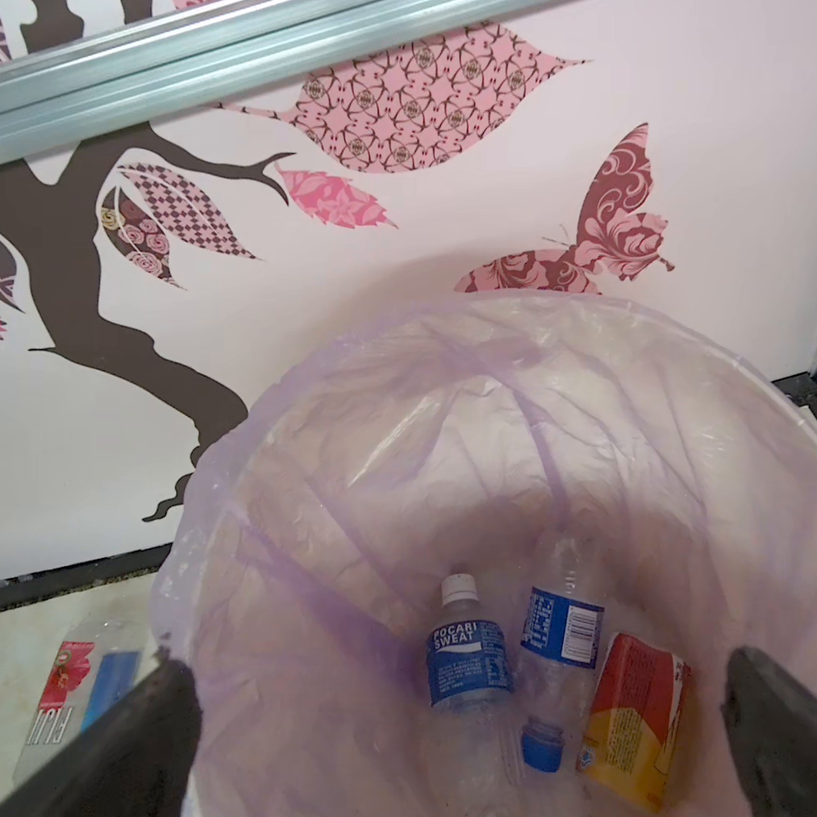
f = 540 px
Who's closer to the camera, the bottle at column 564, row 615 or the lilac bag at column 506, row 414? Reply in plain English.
Looking at the bottle at column 564, row 615 and the lilac bag at column 506, row 414, the camera sits closer to the lilac bag.
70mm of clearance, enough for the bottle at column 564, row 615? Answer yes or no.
Yes.
